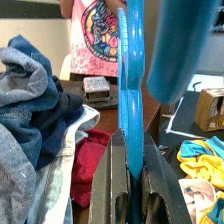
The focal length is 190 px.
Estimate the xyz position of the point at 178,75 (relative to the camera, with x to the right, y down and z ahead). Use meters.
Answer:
(0.023, -0.013, 0.067)

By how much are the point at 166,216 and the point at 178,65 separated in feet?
0.167

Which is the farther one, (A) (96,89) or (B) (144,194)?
(A) (96,89)

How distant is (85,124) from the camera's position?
40.3 centimetres

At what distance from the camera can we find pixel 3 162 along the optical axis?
9.29 inches

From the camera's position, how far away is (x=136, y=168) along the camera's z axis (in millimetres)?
75

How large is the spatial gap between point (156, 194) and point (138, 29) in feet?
0.208

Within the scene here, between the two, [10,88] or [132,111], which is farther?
[10,88]

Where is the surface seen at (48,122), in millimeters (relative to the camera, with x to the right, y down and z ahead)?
(-109, 19, 324)

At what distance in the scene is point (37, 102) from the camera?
1.004 feet

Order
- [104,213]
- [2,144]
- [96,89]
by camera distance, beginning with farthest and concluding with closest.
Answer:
[96,89] → [2,144] → [104,213]

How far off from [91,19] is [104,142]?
76.8cm

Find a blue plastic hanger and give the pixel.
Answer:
[130,93]

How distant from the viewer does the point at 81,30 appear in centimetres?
98.0

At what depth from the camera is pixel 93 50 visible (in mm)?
963

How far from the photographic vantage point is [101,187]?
0.228ft

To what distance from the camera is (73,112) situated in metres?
0.390

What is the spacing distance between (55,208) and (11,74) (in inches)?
8.53
